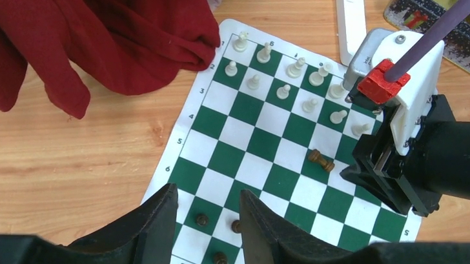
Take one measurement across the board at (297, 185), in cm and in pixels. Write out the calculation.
True span ≈ 33.4 cm
Opposite edges: (171, 132), (415, 236)
Apparent span = √((415 - 171)² + (236 - 132)²) = 265 px
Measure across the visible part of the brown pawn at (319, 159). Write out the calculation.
True span ≈ 3.4 cm
Opposite edges: (310, 152), (331, 169)
Apparent span = √((331 - 310)² + (169 - 152)²) = 27 px
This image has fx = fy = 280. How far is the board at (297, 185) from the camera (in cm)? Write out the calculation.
Depth = focal length × true span / apparent span = 280 × 33.4 / 265 = 35.3 cm
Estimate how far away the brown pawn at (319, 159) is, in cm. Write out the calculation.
Depth = focal length × true span / apparent span = 280 × 3.4 / 27 = 35.3 cm
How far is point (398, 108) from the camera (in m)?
0.18
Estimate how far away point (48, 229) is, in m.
0.32
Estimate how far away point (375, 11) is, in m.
0.40
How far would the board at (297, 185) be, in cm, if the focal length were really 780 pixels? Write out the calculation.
Depth = focal length × true span / apparent span = 780 × 33.4 / 265 = 98.3 cm
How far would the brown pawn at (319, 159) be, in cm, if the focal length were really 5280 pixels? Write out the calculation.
Depth = focal length × true span / apparent span = 5280 × 3.4 / 27 = 664.9 cm
